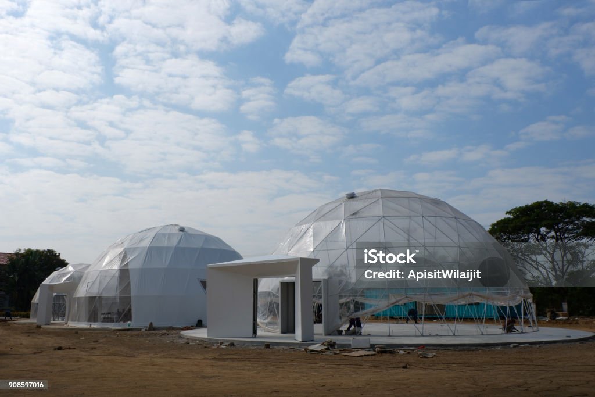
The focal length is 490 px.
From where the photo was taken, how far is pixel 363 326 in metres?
20.6

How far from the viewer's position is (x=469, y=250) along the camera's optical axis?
71.4 feet

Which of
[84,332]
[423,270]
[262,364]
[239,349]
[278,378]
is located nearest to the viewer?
[278,378]

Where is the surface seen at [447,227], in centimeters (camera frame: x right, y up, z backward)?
(693, -134, -2261)

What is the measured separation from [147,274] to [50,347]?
13.4 metres

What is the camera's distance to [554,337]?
19203 millimetres

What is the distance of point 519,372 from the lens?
11047mm

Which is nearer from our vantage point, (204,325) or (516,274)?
(516,274)

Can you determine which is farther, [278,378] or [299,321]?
[299,321]

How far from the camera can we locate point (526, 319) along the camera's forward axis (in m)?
23.9

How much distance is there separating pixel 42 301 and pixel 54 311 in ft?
25.9

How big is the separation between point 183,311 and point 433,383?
24.7 metres

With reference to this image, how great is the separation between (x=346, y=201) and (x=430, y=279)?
629 centimetres

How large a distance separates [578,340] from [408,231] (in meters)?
7.70

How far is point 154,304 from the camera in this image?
31406mm

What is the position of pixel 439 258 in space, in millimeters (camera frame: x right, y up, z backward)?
(6065, -2580, -20922)

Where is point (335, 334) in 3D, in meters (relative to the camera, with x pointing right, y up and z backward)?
(1.58, -5.64, -20.33)

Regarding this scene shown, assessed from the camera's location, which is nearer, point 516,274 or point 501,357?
point 501,357

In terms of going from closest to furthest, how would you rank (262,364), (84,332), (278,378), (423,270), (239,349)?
(278,378) < (262,364) < (239,349) < (423,270) < (84,332)

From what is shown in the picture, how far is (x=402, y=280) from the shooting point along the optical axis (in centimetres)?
2008

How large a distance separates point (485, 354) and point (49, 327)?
1108 inches

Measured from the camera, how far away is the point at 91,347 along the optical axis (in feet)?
62.1

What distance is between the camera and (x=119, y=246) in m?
35.0
